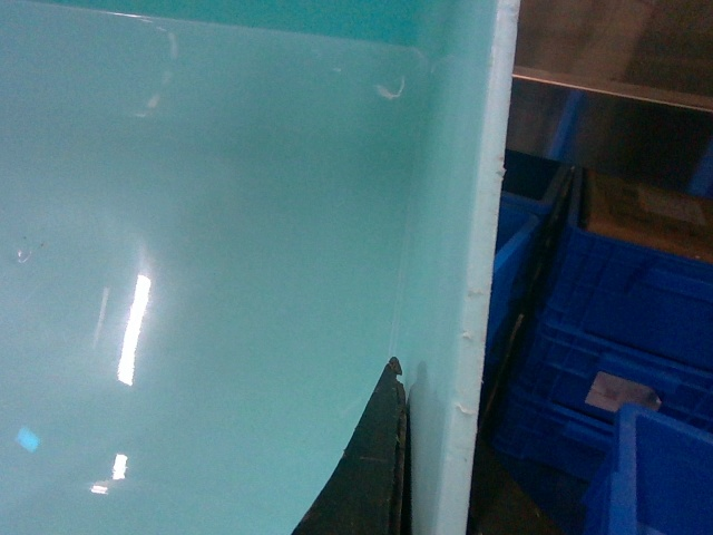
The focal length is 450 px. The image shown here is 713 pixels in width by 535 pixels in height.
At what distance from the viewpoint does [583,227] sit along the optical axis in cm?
65.4

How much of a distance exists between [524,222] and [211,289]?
54.1 cm

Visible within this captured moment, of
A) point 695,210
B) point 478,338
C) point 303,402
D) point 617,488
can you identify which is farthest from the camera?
point 695,210

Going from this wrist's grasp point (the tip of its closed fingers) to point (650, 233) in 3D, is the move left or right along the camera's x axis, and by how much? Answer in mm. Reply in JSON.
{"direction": "right", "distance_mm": 399}

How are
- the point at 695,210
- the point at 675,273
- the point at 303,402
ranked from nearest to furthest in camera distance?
the point at 303,402 < the point at 675,273 < the point at 695,210

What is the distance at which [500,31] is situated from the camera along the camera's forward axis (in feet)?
0.231

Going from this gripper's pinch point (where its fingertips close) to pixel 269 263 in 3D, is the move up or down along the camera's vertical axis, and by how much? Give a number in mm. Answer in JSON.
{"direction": "up", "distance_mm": 28}

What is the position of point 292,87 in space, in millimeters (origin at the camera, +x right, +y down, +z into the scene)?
(-28, -72, 170)

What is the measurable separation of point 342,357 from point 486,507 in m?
0.102

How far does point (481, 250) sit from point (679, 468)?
64.6cm

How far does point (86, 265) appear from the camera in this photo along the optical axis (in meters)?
0.175

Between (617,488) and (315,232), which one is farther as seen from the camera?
(617,488)

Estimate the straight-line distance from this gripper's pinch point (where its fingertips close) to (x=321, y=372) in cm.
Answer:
6.7

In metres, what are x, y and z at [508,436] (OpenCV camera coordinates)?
(0.260, 0.290, 0.809)

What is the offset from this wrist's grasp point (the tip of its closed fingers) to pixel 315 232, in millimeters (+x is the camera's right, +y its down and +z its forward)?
(-27, -39, 67)

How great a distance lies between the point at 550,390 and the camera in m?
0.734

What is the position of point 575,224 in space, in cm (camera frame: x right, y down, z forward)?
(30.5, -7.6, 64.6)

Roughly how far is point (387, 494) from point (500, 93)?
6.2 centimetres

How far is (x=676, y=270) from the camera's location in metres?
0.606

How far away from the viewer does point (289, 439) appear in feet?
0.525

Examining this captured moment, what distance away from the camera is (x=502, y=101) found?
67 mm

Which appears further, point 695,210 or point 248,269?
point 695,210

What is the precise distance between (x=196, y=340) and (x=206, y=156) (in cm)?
7.1

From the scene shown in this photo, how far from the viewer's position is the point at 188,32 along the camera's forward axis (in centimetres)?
17.5

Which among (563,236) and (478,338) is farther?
(563,236)

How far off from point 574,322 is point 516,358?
0.419 feet

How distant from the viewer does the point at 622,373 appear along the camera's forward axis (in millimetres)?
677
